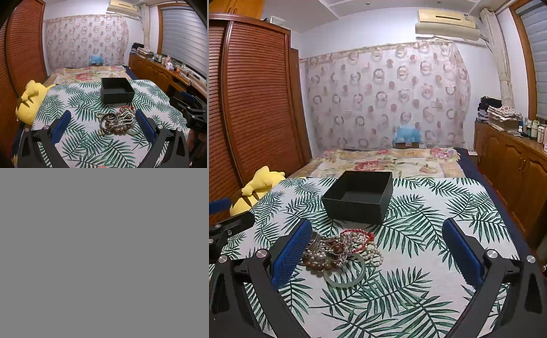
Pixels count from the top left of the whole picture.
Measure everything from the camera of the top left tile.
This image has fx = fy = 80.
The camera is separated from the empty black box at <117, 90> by 0.4 m.
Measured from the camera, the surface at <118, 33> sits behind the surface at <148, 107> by 1.5 m.
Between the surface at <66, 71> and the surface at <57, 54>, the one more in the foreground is the surface at <66, 71>.
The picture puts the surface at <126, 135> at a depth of 0.2 m.
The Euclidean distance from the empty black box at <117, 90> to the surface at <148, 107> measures 0.2 m.
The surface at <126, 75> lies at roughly 1.3 m from the camera.
